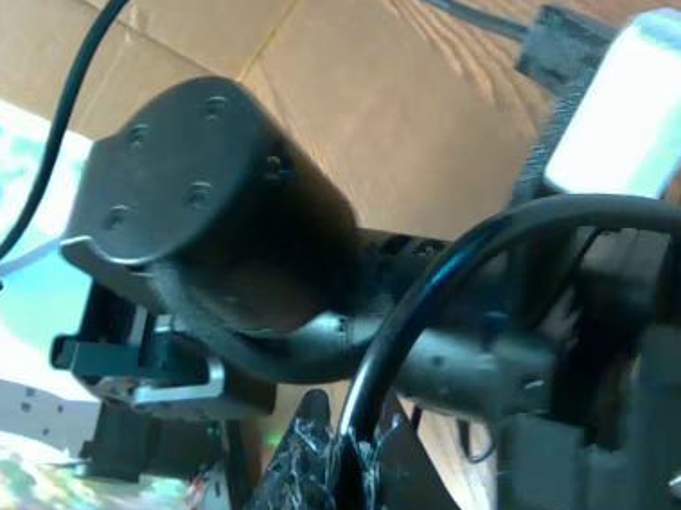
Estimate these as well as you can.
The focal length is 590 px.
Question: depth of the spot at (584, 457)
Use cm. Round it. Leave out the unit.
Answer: 13

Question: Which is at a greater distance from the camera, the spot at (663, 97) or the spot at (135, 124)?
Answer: spot at (135, 124)

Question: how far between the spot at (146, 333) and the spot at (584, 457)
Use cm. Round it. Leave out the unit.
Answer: 16

